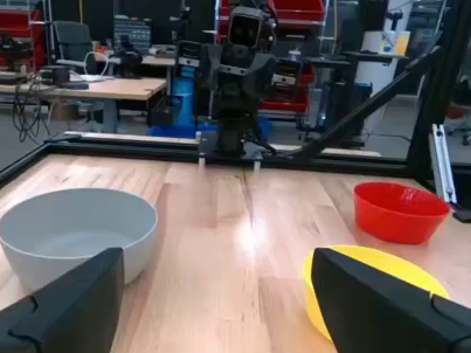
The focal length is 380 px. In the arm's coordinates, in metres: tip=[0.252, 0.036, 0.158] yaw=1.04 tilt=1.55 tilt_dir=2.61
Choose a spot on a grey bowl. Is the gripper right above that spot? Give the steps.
Grey bowl: pixel (78, 235)
Going straight down, the gripper lands: below the image
Offset right in the image ≈ -0.134 m
Offset up in the image ≈ 0.312 m
Image right, in the arm's axes = (cos(yaw), sin(yaw)) = (cos(1.04), sin(1.04)) = (0.506, 0.862)
Image up, in the arm's axes = (-sin(yaw), cos(yaw)) = (-0.862, 0.506)
Move = offset right × image right + offset up × image up = -0.134 × (0.506, 0.862) + 0.312 × (-0.862, 0.506) = (-0.337, 0.042) m
Target = tip + move = (0.252, 0.036) + (-0.337, 0.042) = (-0.085, 0.078) m
Length of the move = √((-0.337)² + 0.042²) = 0.340 m
Lined up (within 0.02 m)? 0.340 ≥ 0.02, so no
